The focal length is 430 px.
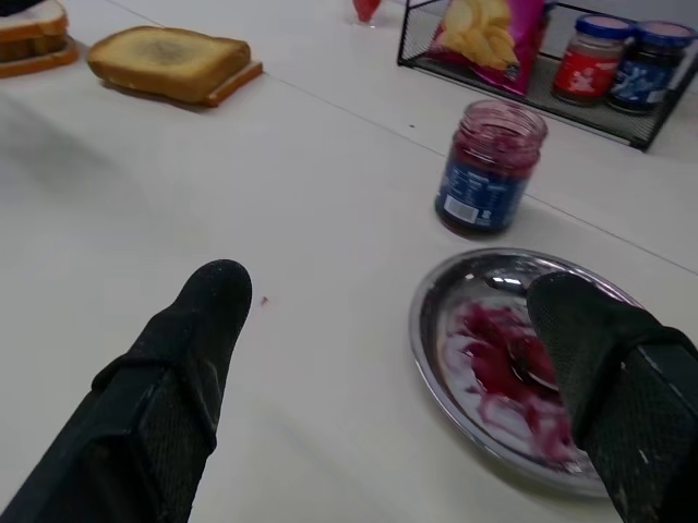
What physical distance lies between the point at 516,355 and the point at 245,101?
1.153 ft

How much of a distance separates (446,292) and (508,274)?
48 millimetres

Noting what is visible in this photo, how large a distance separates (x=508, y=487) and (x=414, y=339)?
7.8cm

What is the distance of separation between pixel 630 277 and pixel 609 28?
0.998 feet

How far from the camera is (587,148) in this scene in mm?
432

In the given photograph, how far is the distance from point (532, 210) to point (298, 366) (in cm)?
23.0

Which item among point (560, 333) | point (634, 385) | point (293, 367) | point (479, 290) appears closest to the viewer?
point (634, 385)

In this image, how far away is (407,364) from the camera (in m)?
0.231

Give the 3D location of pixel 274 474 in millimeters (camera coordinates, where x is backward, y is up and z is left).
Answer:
(-186, -94, 31)

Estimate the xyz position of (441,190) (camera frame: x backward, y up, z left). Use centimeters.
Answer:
(-30.9, 5.0, -7.0)

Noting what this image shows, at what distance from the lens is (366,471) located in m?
0.190

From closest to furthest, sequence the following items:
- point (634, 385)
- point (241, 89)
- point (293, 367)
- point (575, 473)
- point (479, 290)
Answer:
point (634, 385) < point (575, 473) < point (293, 367) < point (479, 290) < point (241, 89)

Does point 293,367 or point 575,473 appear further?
point 293,367

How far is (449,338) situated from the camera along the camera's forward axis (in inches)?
9.35

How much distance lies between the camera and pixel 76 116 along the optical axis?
1.287ft

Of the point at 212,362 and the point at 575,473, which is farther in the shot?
the point at 575,473

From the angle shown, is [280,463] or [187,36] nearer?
[280,463]

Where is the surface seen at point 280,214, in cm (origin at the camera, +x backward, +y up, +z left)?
(-30.3, 3.2, 4.4)

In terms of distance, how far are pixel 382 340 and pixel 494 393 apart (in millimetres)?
65

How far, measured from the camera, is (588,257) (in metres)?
0.307

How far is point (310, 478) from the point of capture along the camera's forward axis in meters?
0.186

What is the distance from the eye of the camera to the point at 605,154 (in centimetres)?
42.6

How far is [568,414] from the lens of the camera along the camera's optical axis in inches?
3.36
